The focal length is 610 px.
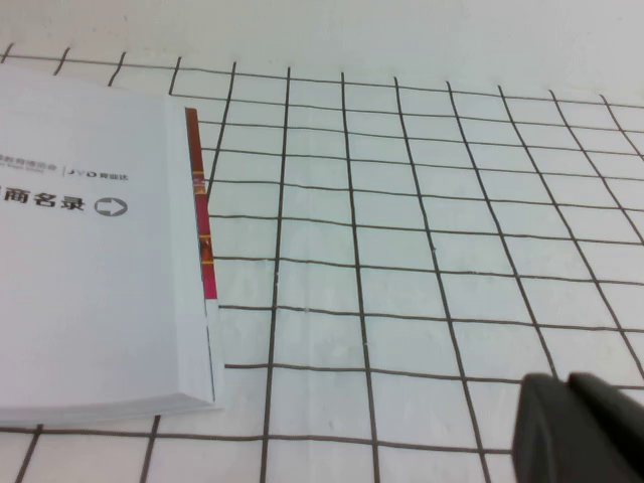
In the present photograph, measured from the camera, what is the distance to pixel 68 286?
0.31 meters

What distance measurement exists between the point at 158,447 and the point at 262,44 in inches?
15.11

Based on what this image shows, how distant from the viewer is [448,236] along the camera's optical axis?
392 mm

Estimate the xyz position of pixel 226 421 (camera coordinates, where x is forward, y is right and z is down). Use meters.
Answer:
(0.274, -0.042, 0.075)

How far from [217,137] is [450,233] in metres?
0.18

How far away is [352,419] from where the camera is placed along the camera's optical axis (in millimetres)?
282

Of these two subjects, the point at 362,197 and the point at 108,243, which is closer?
the point at 108,243

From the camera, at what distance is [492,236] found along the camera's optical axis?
397 mm

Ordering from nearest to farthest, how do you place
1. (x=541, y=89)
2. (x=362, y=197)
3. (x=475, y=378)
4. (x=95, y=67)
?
(x=475, y=378) → (x=362, y=197) → (x=95, y=67) → (x=541, y=89)

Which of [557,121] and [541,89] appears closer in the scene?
[557,121]

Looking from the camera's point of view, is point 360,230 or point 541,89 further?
point 541,89

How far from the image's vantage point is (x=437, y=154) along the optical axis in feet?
1.53

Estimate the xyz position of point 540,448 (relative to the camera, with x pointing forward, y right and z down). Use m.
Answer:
(0.102, 0.036, 0.032)

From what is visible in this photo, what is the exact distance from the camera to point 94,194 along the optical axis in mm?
371

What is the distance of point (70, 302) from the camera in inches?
11.93

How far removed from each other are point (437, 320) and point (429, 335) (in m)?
0.01

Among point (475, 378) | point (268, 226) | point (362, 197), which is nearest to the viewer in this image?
point (475, 378)

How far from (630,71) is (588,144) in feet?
0.38

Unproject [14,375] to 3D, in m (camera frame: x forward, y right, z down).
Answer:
(0.271, -0.134, 0.053)

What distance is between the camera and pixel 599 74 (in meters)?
0.56

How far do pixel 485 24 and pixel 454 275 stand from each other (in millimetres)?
276

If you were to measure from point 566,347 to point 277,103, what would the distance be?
0.968 feet

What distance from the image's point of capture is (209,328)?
31.4 cm
